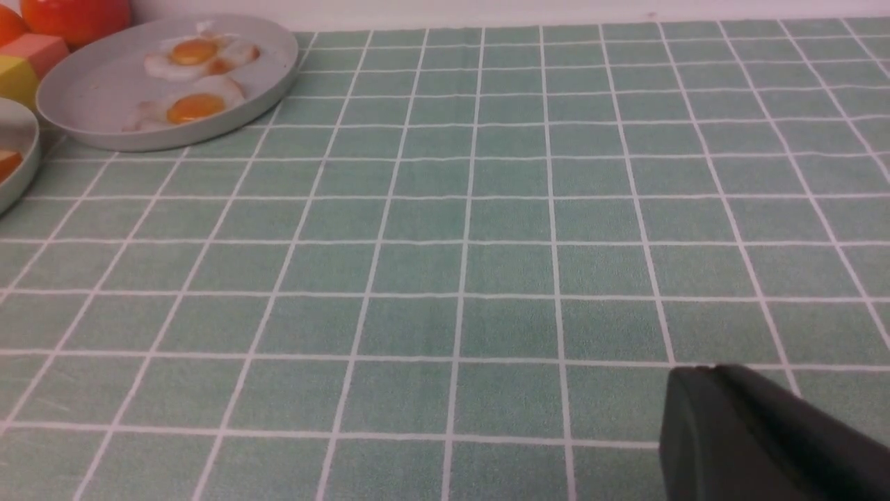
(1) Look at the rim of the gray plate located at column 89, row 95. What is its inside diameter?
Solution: Approximately 18 centimeters.
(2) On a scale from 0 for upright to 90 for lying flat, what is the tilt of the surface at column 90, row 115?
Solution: Approximately 83 degrees.
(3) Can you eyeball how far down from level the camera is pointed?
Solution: Approximately 43 degrees.
